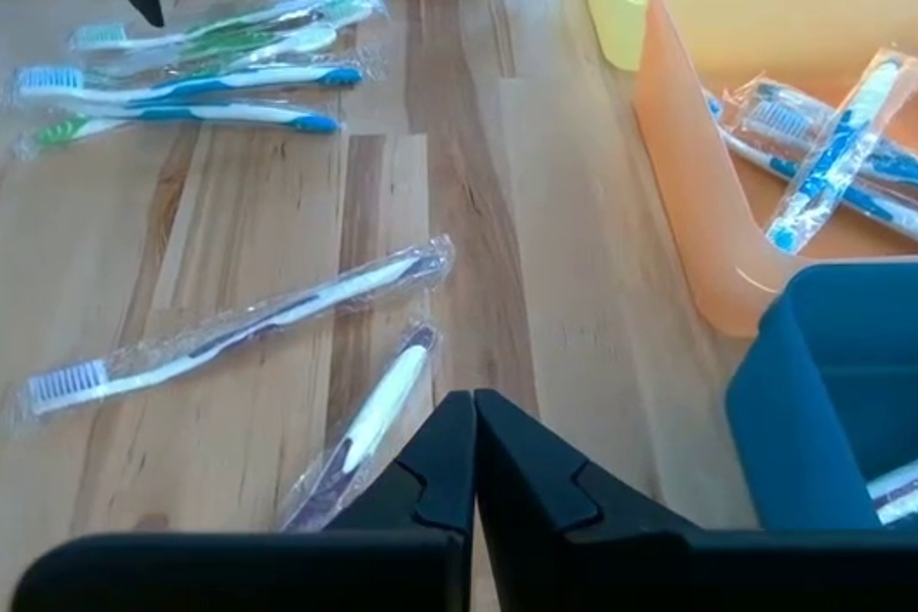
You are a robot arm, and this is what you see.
How far apart are the jaw tips and the orange tray @ (807, 42)?
Answer:
around 0.335 m
Measure how far the blue tray @ (851, 390) is from the gripper's fingertips.
Answer:
around 0.204 m
